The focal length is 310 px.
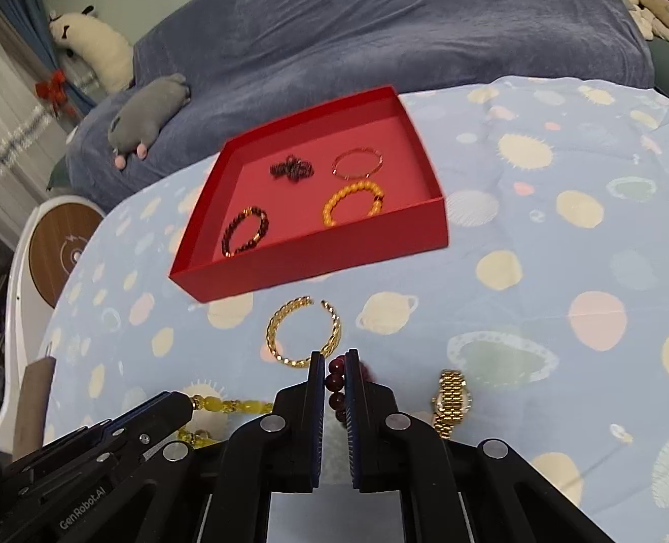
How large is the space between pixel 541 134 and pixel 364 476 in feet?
1.216

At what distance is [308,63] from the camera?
82.9 cm

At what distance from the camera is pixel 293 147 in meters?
0.411

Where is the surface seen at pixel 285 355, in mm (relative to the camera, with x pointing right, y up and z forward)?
(-36, -63, 227)

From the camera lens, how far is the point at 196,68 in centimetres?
112.7

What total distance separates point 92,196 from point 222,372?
1274 mm

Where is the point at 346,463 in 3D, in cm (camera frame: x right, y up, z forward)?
(0.7, -11.7, 16.6)

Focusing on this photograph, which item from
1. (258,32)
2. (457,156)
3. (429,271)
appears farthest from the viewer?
(258,32)

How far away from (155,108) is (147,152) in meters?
0.198

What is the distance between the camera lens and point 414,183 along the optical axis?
28.8 centimetres

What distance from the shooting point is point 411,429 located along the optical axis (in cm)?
6.9

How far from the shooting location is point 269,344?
0.236 metres

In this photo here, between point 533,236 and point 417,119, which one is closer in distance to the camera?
point 533,236

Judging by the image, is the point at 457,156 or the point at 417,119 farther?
the point at 417,119

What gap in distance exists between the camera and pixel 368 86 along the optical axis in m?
0.747

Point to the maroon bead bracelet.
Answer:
[336, 384]

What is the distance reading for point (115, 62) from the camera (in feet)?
3.758

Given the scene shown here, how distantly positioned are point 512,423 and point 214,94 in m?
1.330
